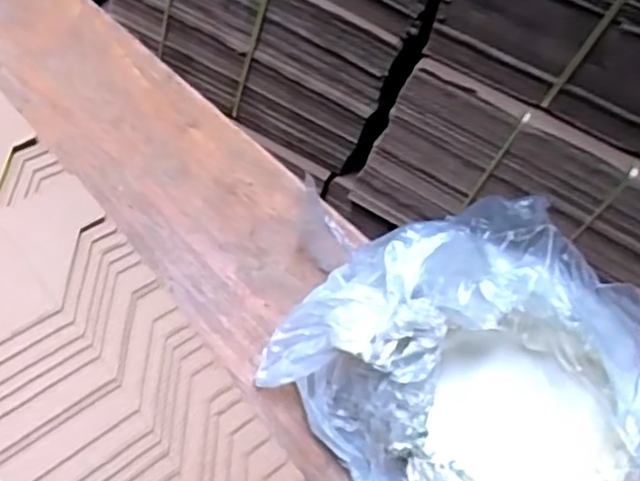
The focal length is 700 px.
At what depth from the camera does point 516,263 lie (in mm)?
563

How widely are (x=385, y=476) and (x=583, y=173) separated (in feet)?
2.081

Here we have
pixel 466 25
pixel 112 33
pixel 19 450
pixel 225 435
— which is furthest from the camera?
pixel 466 25

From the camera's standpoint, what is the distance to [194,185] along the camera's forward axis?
26.15 inches

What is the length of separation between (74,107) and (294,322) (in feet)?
1.074

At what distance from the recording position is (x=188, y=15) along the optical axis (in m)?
1.165

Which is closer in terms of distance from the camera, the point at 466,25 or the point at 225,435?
the point at 225,435

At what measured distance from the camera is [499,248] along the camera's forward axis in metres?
0.556

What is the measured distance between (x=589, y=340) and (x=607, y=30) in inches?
18.87

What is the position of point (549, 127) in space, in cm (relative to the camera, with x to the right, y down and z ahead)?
(29.5, -15.0, 101.4)

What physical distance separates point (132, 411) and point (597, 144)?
2.484 feet

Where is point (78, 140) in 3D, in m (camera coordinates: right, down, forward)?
(-0.241, -0.099, 0.665)

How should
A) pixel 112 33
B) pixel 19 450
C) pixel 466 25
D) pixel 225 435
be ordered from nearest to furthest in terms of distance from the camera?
pixel 19 450 → pixel 225 435 → pixel 112 33 → pixel 466 25

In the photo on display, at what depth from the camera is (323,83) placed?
3.736 feet

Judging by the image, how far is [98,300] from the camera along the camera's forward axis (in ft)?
1.637

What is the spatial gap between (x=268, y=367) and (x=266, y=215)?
0.536ft

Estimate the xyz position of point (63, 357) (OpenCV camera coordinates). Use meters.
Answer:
(-0.179, 0.082, 0.461)

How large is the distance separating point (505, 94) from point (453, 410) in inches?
19.73

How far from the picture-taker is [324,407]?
1.771 feet

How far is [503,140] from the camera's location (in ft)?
3.439

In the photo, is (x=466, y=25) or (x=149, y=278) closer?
(x=149, y=278)

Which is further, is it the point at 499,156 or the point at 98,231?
the point at 499,156

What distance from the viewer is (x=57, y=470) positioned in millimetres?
425
